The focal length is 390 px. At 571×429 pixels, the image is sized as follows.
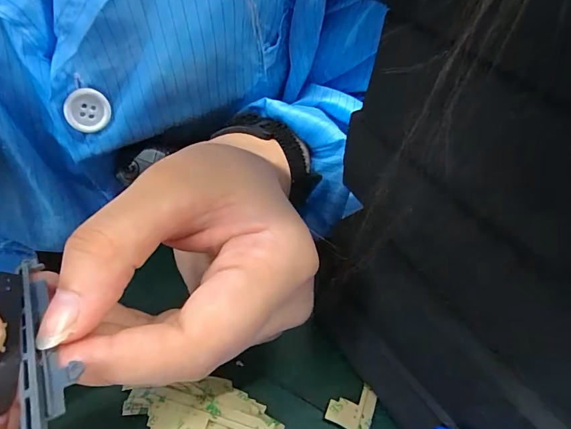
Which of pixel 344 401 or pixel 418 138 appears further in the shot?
pixel 344 401

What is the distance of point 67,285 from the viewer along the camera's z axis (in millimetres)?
101

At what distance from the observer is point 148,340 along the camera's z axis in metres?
0.100

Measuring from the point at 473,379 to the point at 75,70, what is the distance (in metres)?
0.196

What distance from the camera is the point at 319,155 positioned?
222 millimetres

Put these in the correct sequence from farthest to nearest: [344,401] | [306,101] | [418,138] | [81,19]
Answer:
[306,101] → [344,401] → [81,19] → [418,138]

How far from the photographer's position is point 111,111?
183 millimetres

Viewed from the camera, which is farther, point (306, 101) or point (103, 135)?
point (306, 101)

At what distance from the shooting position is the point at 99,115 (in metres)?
0.181

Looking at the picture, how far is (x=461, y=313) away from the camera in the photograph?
135 millimetres

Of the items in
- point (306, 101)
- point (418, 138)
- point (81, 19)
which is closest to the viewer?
point (418, 138)

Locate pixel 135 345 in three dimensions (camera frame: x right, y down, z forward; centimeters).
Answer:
(-4.0, 3.5, 10.0)

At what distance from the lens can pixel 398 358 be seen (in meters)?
0.160

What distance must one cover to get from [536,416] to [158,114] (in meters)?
0.188

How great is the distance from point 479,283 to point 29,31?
0.182 meters

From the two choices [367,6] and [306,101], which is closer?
[367,6]

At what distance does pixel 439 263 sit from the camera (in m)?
0.140

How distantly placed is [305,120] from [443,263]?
0.371ft

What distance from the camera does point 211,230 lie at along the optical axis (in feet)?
0.421

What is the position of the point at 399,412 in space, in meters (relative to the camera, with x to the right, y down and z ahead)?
(0.048, 0.085, 0.167)

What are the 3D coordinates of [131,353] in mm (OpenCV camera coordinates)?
(-41, 37, 99)

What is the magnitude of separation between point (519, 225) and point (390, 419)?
10.9 centimetres
